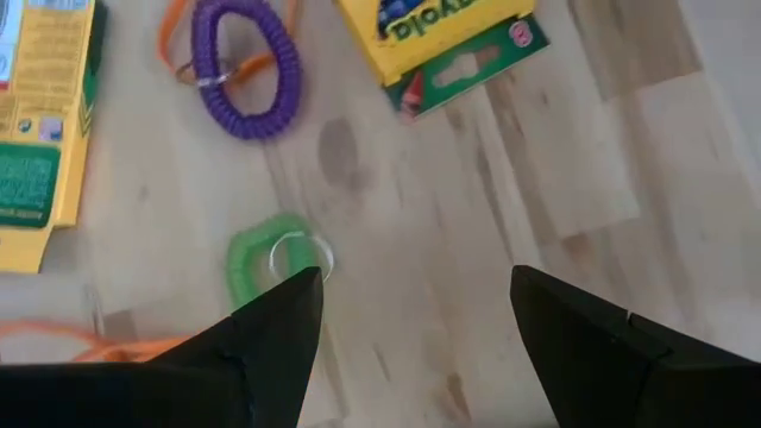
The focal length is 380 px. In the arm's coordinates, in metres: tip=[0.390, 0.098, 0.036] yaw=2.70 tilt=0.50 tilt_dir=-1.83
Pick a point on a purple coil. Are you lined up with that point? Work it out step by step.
Purple coil: pixel (263, 125)
Going straight down, the gripper lands at: (425, 272)
Offset right in the picture ≈ -0.064 m
Offset up in the picture ≈ 0.059 m
Picture right, in the arm's axes = (cos(yaw), sin(yaw)) = (cos(2.70), sin(2.70)) = (-0.904, 0.427)
Picture up, in the arm's axes = (-sin(yaw), cos(yaw)) = (-0.427, -0.904)
Move = offset right · picture right + offset up · picture up = -0.064 · (-0.904, 0.427) + 0.059 · (-0.427, -0.904) = (0.033, -0.081) m
New position = tip + move = (0.390, 0.098) + (0.033, -0.081) = (0.423, 0.017) m
Distance to move = √(0.033² + (-0.081)²) = 0.087 m
Lined up (within 0.02 m)? 0.087 ≥ 0.02, so no
